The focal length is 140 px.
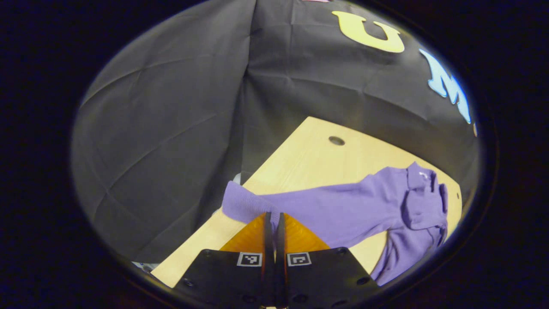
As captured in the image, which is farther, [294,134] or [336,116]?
[336,116]

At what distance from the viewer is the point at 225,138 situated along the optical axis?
2.554ft

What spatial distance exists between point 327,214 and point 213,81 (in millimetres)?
753

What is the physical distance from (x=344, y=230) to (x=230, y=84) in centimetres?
84.1

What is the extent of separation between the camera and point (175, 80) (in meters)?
0.37

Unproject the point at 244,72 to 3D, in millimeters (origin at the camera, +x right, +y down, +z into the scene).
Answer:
(-182, -591, 667)

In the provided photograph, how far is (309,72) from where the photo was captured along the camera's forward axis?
0.52 m

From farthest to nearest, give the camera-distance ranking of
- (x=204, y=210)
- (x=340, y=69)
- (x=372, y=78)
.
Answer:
(x=204, y=210), (x=340, y=69), (x=372, y=78)

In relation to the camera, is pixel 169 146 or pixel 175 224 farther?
pixel 175 224

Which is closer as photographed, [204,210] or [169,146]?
[169,146]

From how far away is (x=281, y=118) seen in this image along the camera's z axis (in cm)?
74.2

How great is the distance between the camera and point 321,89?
20.98 inches

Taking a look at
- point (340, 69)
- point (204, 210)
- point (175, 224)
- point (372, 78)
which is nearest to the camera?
point (372, 78)

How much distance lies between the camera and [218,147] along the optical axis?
29.81 inches

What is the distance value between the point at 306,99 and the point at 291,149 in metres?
0.39

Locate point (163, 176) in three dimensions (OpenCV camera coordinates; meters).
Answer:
(-0.512, 0.094, 0.477)

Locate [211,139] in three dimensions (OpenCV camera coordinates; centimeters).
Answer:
(-34.1, -11.7, 68.9)

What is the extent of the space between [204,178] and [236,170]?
0.30 meters

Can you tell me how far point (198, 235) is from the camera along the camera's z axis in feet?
0.53

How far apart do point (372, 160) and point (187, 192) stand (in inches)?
34.00

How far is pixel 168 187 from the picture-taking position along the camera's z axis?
51.1cm

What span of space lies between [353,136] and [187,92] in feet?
2.46

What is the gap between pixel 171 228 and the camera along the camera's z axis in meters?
0.53
